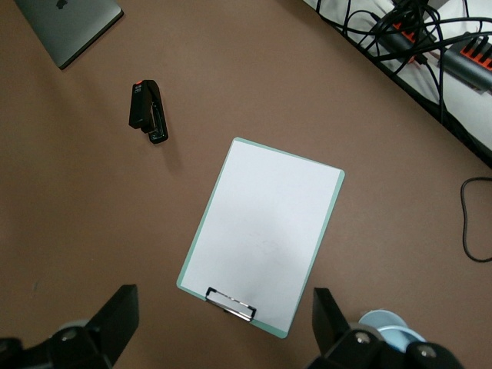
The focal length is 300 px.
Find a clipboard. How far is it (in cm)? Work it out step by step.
Pixel: (248, 264)
Endpoints: (230, 312), (288, 154)
Size in the image = √((288 − 230)² + (312 − 154)²) = 168 px
Real size ≈ 30.4 cm
Distance = focal length × real size ÷ size in the image = 300 × 30.4 ÷ 168 = 54.3 cm
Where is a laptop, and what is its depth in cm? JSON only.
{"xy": [67, 26], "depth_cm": 74.1}
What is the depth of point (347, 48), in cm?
57.0
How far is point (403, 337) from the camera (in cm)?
45.1
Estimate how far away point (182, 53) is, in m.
0.657
